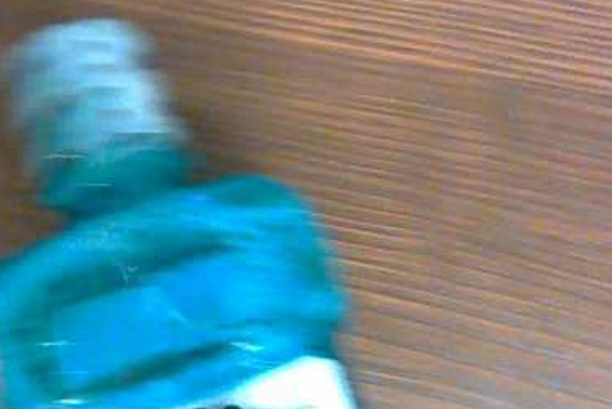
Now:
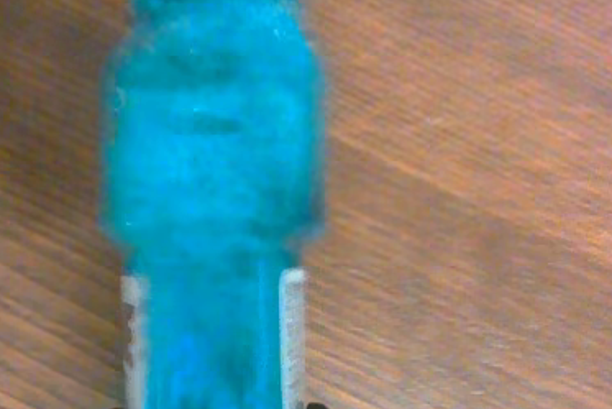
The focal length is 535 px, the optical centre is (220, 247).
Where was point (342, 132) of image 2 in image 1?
[317, 36]
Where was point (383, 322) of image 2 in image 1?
[406, 212]
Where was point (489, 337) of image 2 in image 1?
[522, 201]
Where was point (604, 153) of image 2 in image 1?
out of view
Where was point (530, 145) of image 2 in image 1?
out of view
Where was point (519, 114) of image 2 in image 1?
out of view
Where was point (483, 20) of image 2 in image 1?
out of view
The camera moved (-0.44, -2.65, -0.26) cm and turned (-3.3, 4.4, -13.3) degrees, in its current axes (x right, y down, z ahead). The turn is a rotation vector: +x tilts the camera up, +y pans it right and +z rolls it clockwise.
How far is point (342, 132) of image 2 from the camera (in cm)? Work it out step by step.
In image 1: (317, 36)
Lens distortion: small
Corrected for the turn = (317, 36) rotated by (3.3, -4.4, 13.3) degrees = (327, 27)
Shift in y = 27 - 132 = -105 px
Pixels from centre = 27 - 247 = -220 px
Depth = (focal length * move down - pixels from centre * move ahead) / shift = (535 * (-2.65) - (-220) * (-0.26)) / (-105) = (-1417.75 - 57.2) / (-105) = -1474.95 / (-105) = 14.0 cm
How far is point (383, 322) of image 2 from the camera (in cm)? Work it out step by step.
In image 1: (406, 212)
Lens distortion: small
Corrected for the turn = (406, 212) rotated by (3.3, -4.4, 13.3) degrees = (368, 221)
Shift in y = 221 - 322 = -101 px
Pixels from centre = 221 - 247 = -26 px
Depth = (focal length * move down - pixels from centre * move ahead) / shift = (535 * (-2.65) - (-26) * (-0.26)) / (-101) = (-1417.75 - 6.76) / (-101) = -1424.51 / (-101) = 14.1 cm
